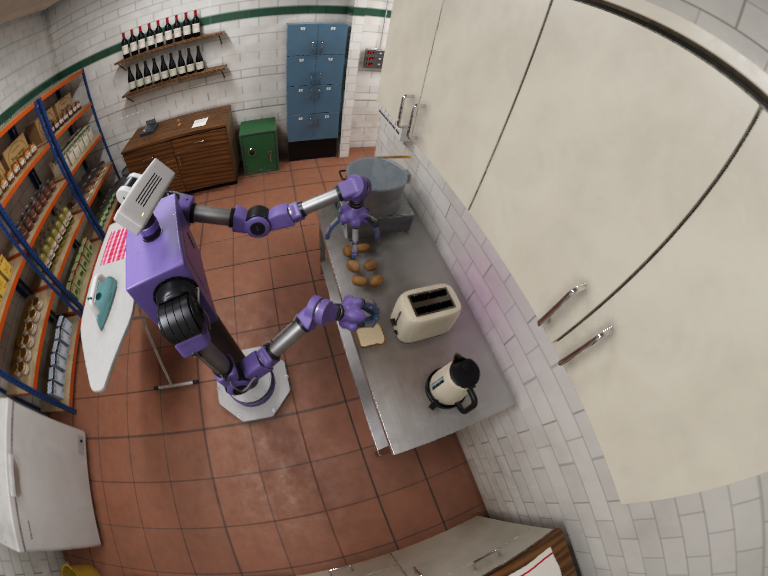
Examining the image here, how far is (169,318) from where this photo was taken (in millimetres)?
574

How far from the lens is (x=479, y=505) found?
1510 mm

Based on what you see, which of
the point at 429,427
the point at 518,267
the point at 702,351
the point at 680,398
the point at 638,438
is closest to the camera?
the point at 702,351

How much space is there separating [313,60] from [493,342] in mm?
3011

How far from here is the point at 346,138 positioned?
10.715ft

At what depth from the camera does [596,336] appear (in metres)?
0.39

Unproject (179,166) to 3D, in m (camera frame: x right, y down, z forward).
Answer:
(-2.135, -1.268, 2.374)

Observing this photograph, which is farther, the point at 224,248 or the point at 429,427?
the point at 224,248

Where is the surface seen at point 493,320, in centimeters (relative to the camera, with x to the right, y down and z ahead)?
(49.5, 14.7, 126.3)

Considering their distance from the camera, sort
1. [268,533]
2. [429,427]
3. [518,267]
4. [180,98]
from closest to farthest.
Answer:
[518,267], [429,427], [268,533], [180,98]

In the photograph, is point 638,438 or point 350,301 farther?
point 350,301

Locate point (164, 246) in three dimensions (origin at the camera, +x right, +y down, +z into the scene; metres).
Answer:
(-0.590, -0.112, 0.634)

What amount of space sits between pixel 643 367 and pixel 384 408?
0.93m

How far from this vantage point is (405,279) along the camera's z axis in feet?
4.82

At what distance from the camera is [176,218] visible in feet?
2.28

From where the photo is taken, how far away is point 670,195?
0.819ft

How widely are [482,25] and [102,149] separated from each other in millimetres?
4148

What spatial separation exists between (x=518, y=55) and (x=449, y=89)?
0.882 feet

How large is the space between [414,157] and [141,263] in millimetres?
1528

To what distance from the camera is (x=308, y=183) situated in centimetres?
307.1

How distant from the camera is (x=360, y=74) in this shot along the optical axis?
281.2 centimetres

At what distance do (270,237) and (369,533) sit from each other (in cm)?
248.0

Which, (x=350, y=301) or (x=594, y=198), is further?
(x=350, y=301)
